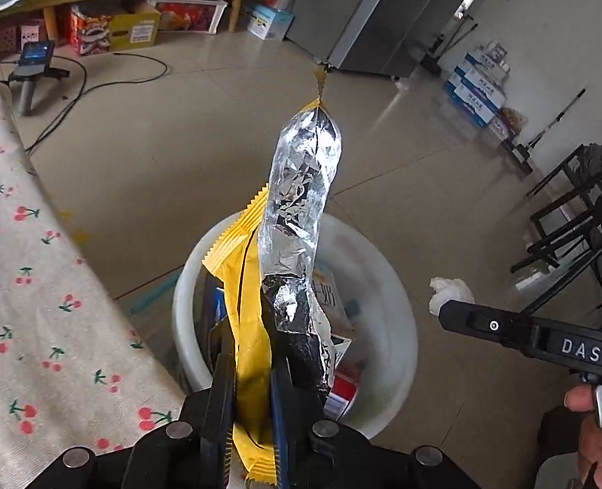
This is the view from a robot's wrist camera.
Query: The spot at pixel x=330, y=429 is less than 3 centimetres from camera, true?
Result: no
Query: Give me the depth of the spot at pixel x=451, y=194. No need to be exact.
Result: roughly 131 centimetres
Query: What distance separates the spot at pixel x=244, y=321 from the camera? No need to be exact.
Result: roughly 11 centimetres
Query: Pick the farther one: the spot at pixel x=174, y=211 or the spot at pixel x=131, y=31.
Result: the spot at pixel x=131, y=31
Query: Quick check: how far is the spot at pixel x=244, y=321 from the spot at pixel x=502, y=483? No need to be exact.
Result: roughly 104 centimetres
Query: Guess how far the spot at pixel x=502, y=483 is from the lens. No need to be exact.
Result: roughly 65 centimetres
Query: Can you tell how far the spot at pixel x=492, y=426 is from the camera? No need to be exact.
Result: roughly 74 centimetres
